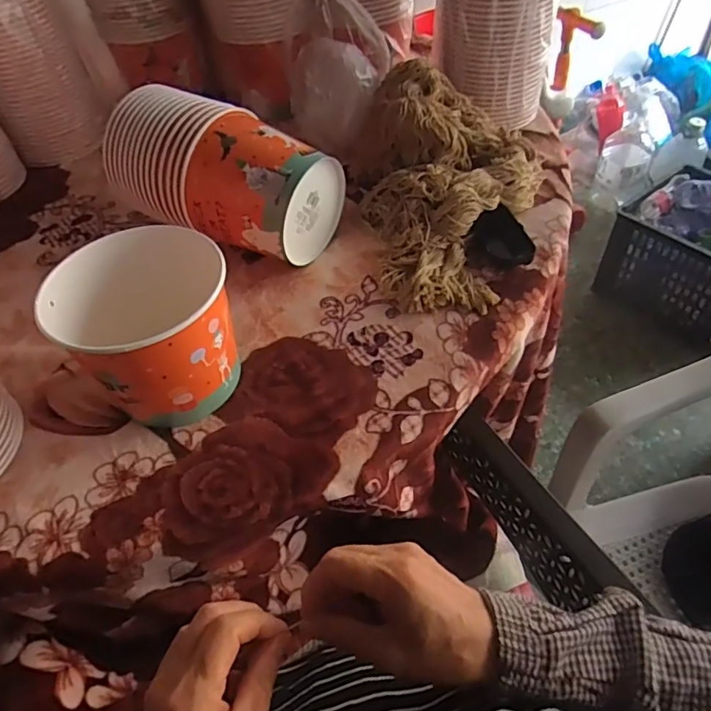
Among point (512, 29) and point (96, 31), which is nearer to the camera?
point (512, 29)

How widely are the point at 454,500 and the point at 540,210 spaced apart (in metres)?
0.390

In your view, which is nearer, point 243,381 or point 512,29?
point 243,381

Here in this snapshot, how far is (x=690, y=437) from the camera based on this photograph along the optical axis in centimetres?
133.7

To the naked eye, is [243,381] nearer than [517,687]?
No

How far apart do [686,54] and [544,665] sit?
2.610 meters

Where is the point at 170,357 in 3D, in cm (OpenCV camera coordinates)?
(-15.7, 0.2, 45.8)

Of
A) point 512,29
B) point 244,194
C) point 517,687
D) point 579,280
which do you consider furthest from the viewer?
point 579,280

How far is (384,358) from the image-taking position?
1.883ft

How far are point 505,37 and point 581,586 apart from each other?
700mm

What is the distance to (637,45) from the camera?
2.152m

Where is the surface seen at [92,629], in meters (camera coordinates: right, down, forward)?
(-0.264, 0.274, 0.536)

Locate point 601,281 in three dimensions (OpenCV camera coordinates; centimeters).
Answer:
(75.1, -22.4, 165.3)

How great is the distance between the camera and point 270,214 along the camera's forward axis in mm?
596

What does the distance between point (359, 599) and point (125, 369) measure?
0.914 ft

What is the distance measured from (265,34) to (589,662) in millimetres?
881

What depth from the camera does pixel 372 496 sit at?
525 millimetres

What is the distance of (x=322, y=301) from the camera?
25.10 inches

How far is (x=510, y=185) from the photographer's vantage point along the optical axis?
2.319 feet

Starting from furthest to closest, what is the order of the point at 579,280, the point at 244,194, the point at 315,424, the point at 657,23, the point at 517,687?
1. the point at 657,23
2. the point at 579,280
3. the point at 244,194
4. the point at 315,424
5. the point at 517,687

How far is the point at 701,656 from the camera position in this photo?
320 millimetres

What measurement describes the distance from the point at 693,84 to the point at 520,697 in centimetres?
248.6

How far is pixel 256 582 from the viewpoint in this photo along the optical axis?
556 mm
